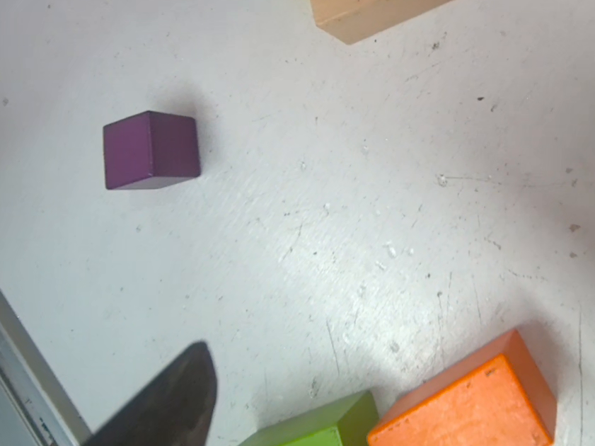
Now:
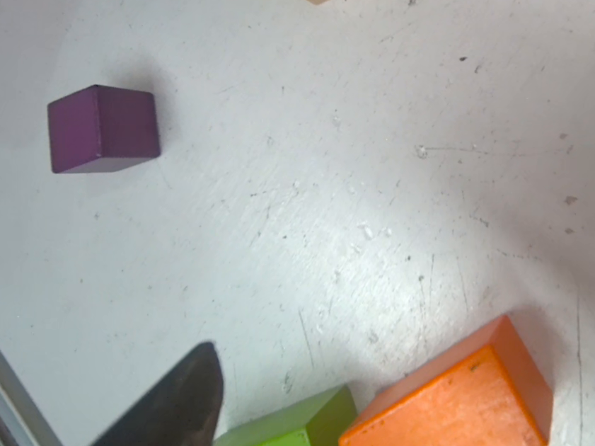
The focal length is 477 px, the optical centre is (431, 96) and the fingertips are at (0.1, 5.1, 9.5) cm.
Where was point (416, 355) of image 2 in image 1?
[434, 363]
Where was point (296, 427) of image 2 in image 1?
[328, 425]
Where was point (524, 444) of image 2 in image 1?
[533, 442]
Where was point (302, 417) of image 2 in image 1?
[331, 417]
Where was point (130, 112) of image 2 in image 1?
[177, 135]
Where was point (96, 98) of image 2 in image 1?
[149, 123]
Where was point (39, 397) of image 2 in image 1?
[78, 397]
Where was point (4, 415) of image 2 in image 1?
[43, 414]
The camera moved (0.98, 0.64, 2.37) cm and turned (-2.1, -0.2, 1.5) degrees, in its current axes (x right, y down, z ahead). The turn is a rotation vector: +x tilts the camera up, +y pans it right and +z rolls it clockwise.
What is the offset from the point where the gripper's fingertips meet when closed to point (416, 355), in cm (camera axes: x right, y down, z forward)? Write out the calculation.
Same point in image 1: (434, 363)
Lens distortion: small
Without the rotation = (434, 363) rotated by (2.1, 0.2, -1.5) degrees = (442, 340)
Shift in x = 442 - 416 = 26 px
Pixels from centre = 442 - 431 = 11 px
Depth = (focal length × move right - pixels from centre × move ahead) / shift = (477 × 0.98 - 11 × 2.37) / 26 = (467.46 - 26.07) / 26 = 441.39 / 26 = 17.0 cm
Right of the camera ≈ -0.5 cm
Down from the camera ≈ 8.6 cm
From the fingertips = (right, down, depth) - fingertips = (-0.5, 8.6, 17.0) - (0.1, 5.1, 9.5) = (-0.6, 3.5, 7.5) cm
Between the fingers? no
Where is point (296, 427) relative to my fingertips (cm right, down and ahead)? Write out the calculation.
Same point in image 1: (328, 425)
Lens distortion: small
Without the rotation = (328, 425) rotated by (2.1, 0.2, -1.5) degrees = (340, 402)
Shift in x = 340 - 296 = 44 px
Pixels from centre = 340 - 431 = -91 px
Depth = (focal length × move right - pixels from centre × move ahead) / shift = (477 × 0.98 - (-91) × 2.37) / 44 = (467.46 - (-215.67)) / 44 = 683.13 / 44 = 15.5 cm
Right of the camera ≈ -4.4 cm
Down from the camera ≈ 10.1 cm
From the fingertips = (right, down, depth) - fingertips = (-4.4, 10.1, 15.5) - (0.1, 5.1, 9.5) = (-4.5, 5.0, 6.0) cm
Between the fingers? no
